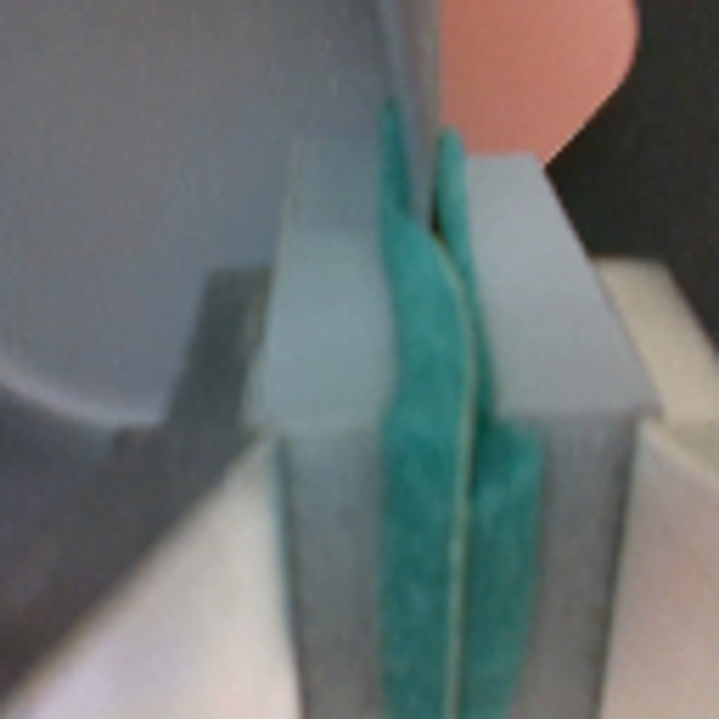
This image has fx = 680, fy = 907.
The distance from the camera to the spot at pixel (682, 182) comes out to 7.2in.
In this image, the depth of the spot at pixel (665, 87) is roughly 6.9in.
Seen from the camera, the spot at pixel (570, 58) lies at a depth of 6.1in.
